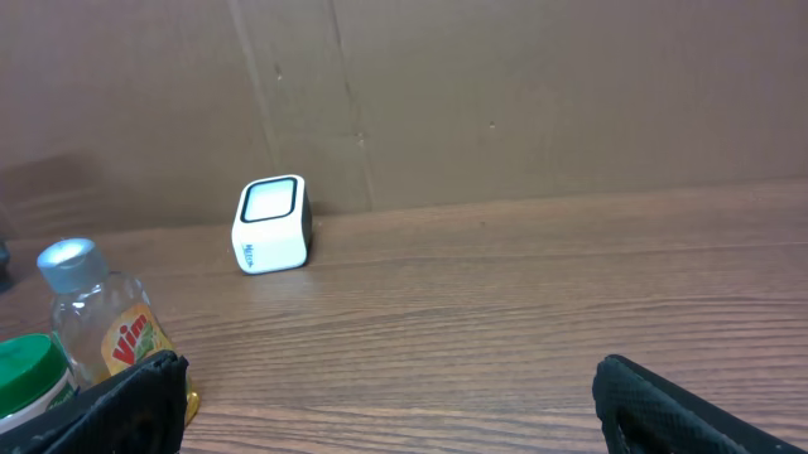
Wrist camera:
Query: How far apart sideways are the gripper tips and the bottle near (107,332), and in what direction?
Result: left: 19.5 cm
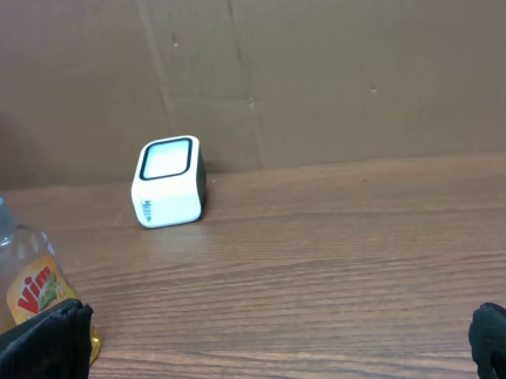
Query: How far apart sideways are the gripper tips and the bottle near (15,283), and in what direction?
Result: left: 19.6 cm
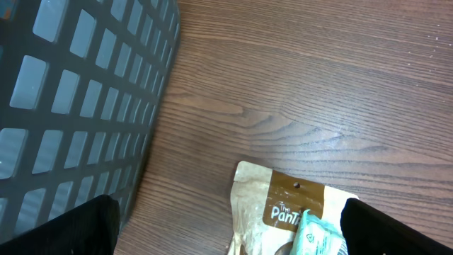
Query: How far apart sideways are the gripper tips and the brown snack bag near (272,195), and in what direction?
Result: right: 5.4 cm
